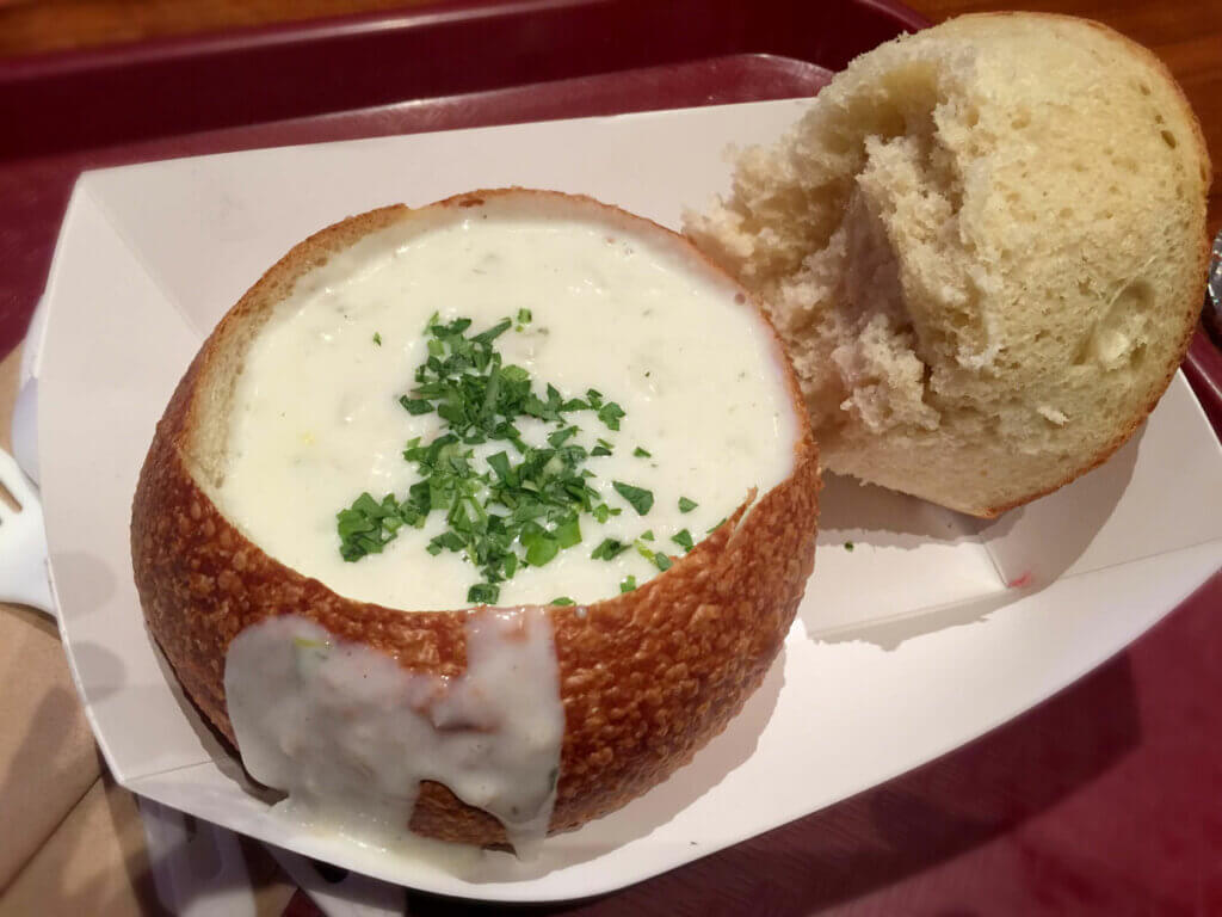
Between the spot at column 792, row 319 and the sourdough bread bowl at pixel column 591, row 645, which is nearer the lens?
The sourdough bread bowl at pixel column 591, row 645
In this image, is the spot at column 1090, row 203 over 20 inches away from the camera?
Nope
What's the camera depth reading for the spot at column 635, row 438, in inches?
11.1 inches
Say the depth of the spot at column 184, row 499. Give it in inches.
10.2 inches
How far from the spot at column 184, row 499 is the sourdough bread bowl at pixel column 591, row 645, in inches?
3.4 inches
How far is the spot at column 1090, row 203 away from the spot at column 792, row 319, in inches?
3.1 inches
